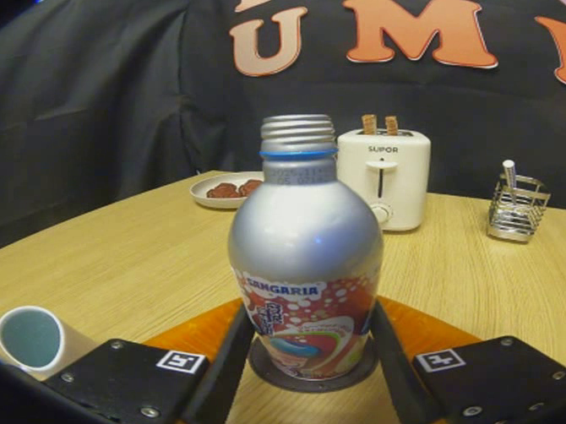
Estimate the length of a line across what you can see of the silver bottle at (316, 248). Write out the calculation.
True size ≈ 6.0 cm
Edges: (230, 233), (380, 260)
Size in pixels = √((380 - 230)² + (260 - 233)²) = 152 px
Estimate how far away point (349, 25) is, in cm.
57.8
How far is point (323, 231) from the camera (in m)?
0.094
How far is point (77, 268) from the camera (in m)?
0.302
